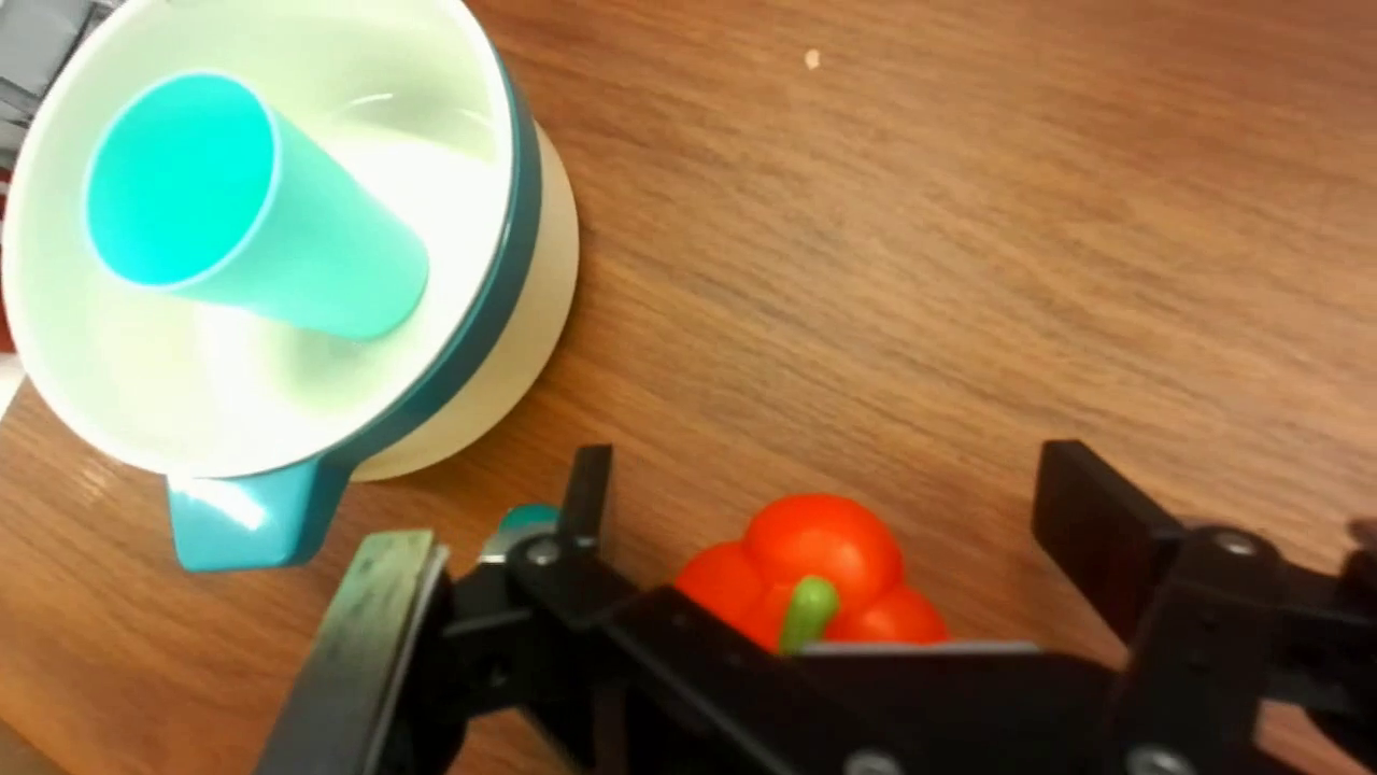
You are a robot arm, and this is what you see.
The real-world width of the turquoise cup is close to 0.042 m.
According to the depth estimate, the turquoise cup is 0.169 m from the camera.
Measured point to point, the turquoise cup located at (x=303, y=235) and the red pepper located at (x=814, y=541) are 0.126 m apart.
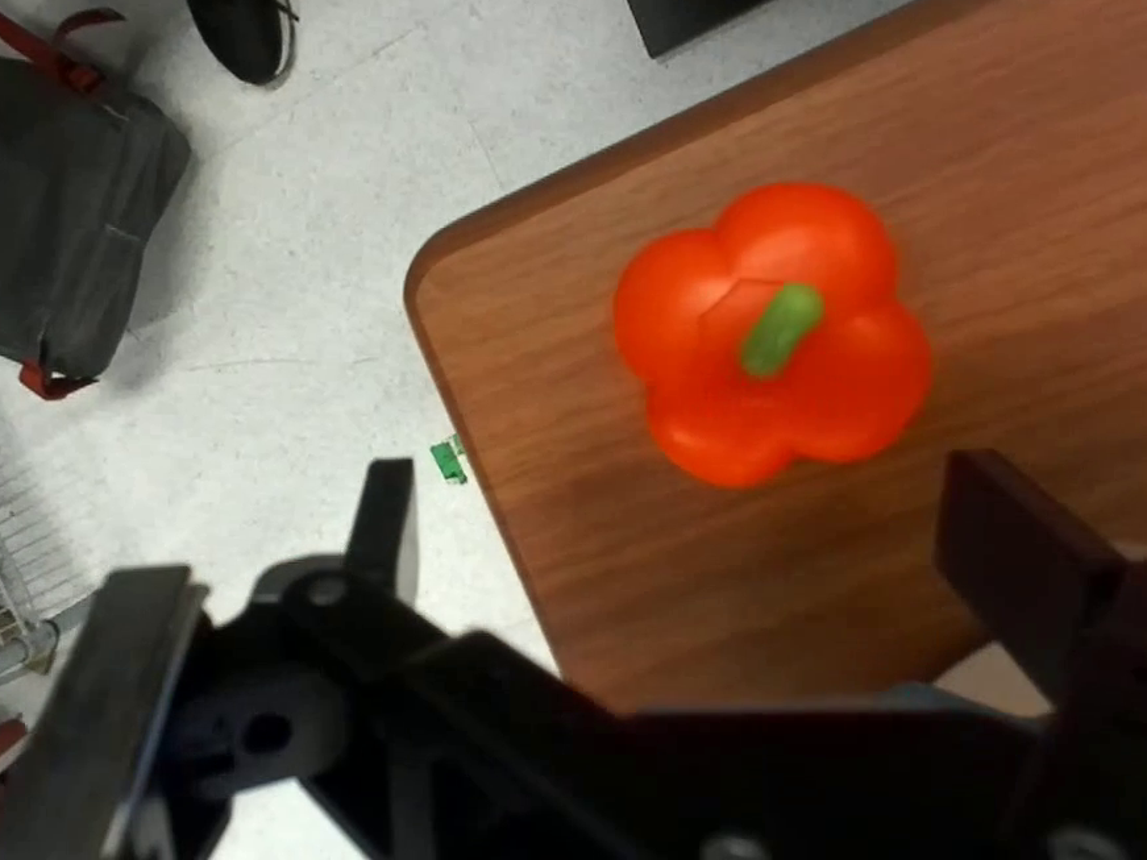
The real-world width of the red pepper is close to 0.040 m.
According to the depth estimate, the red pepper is 0.139 m from the camera.
